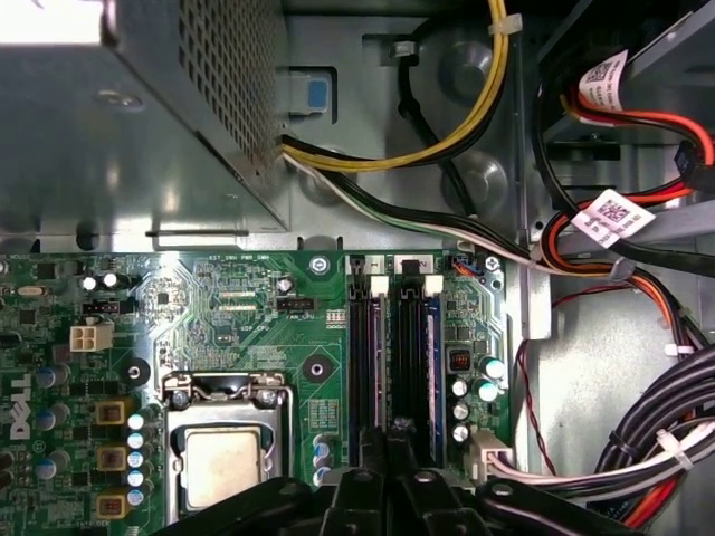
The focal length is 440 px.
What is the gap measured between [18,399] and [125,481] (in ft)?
0.185

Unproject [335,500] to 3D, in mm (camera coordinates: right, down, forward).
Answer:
(-4, 47, 91)

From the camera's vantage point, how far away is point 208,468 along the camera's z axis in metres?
0.176

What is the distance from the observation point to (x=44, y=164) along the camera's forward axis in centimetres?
8.7

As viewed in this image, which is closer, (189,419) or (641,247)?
(641,247)

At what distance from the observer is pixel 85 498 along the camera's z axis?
179 millimetres

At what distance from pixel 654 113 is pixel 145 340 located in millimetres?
194

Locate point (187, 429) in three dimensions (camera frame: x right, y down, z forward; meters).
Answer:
(-0.068, 0.062, 0.177)

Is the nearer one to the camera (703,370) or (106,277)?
(703,370)

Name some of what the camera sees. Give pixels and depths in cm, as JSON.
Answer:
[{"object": "dark blue memory stick", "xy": [435, 369], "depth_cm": 16.7}]

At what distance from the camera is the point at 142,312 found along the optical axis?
0.183 metres

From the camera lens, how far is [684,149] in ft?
0.412

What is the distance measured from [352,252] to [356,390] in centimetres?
5.7

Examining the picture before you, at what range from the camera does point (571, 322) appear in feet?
0.674

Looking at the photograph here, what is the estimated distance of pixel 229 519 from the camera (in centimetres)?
8.5

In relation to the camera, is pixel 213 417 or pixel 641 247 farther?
pixel 213 417

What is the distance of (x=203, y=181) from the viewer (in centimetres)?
10.2

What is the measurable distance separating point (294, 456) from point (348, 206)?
109mm
